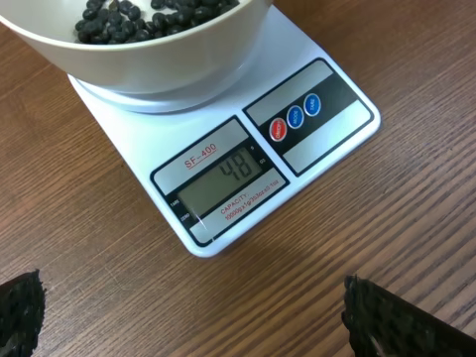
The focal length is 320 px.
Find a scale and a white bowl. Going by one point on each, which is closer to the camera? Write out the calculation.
Scale: pixel (223, 157), depth ≈ 20.1 cm
White bowl: pixel (155, 65), depth ≈ 14.4 cm
Comparison: 14.4 < 20.1
Closer to the camera: white bowl
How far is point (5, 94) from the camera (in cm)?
25.3
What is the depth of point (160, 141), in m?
0.204
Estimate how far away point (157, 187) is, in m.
0.197
